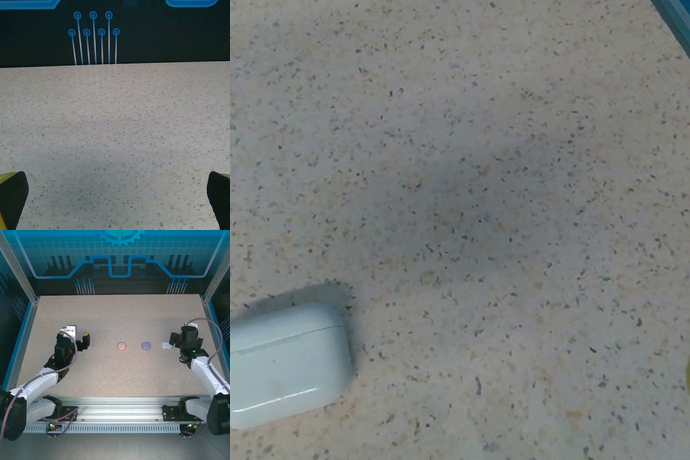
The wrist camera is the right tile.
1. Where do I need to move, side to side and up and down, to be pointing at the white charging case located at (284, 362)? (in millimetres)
left by 69 mm, then down by 85 mm
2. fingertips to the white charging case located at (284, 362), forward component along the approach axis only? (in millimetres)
76 mm
